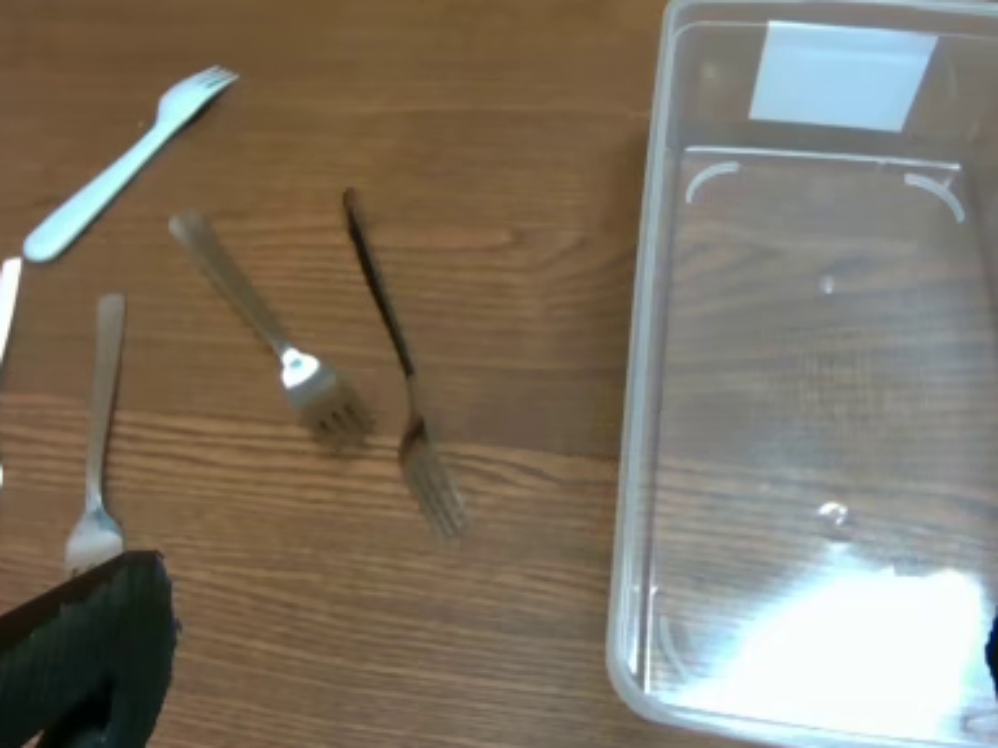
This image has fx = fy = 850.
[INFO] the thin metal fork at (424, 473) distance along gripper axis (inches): 9.1
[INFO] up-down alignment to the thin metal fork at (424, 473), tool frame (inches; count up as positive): -6.4
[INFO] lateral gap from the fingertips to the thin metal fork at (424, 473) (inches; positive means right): -2.8
